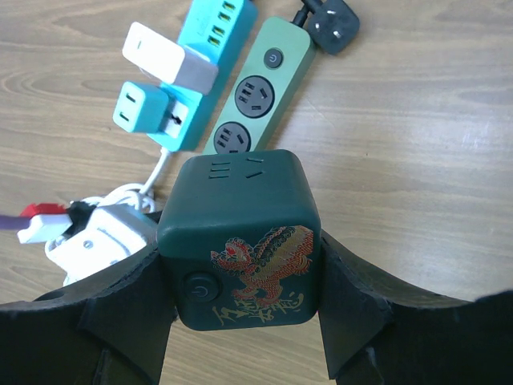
Prompt: gripper aperture needed for the white adapter at (175,64), in mm? Leave out the unit.
Response: 29

Prompt: Which has the lower depth value, the black plug at (333,24) or the teal adapter at (170,112)?
Response: black plug

Prompt: Depth reading at the green power strip at (282,54), in mm? Leave out the unit.
Response: 264

